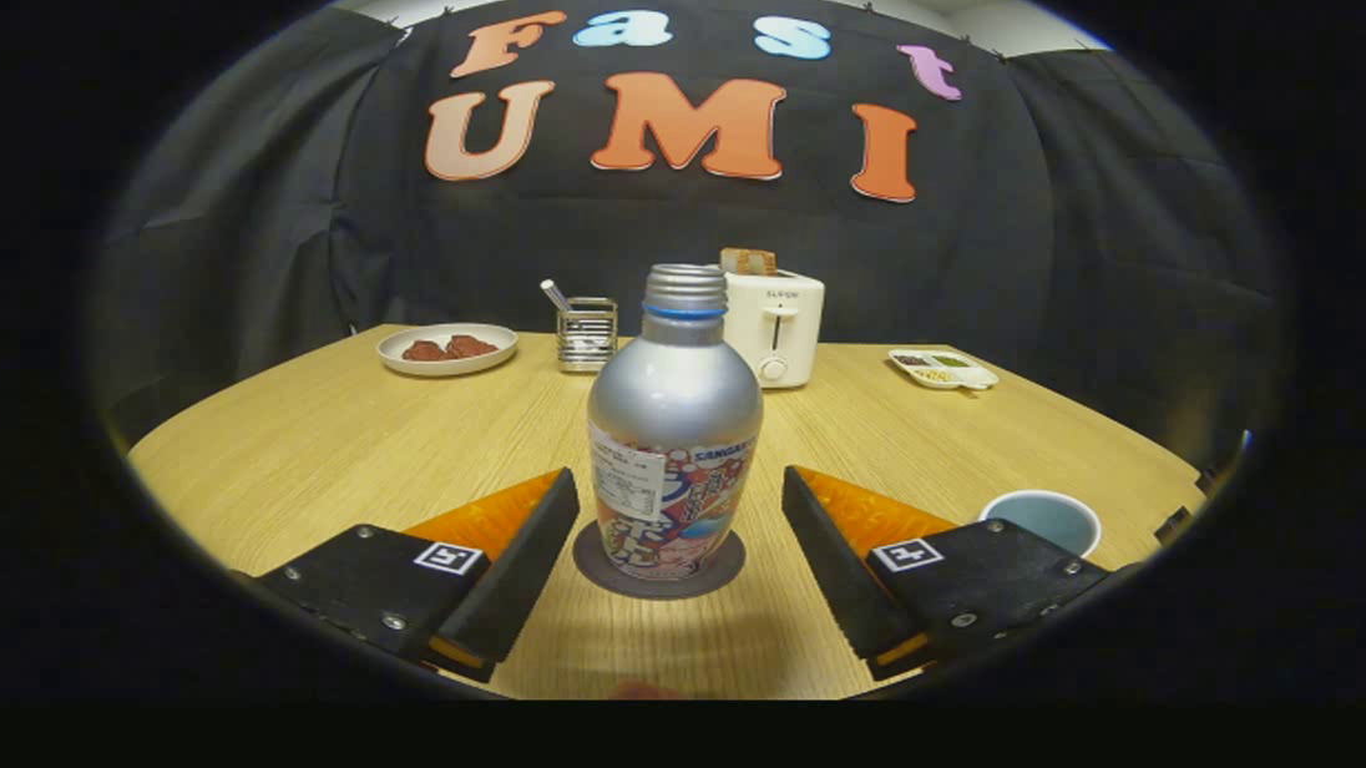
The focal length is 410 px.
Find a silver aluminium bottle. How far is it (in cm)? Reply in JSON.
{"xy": [673, 419], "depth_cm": 13.3}
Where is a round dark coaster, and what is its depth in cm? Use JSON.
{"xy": [662, 589], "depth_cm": 16.8}
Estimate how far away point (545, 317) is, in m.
0.800
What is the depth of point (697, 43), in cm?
59.5
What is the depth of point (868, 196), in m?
0.675
